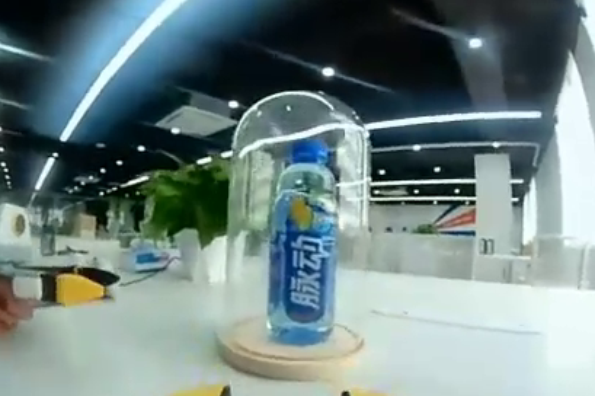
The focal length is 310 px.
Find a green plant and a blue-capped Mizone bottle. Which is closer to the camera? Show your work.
Green plant: pixel (189, 195), depth ≈ 65.7 cm
Blue-capped Mizone bottle: pixel (301, 254), depth ≈ 29.1 cm
Depths: 29.1 < 65.7
Closer to the camera: blue-capped Mizone bottle
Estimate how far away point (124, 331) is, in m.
0.323
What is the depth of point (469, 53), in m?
2.311
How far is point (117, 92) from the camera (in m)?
3.228
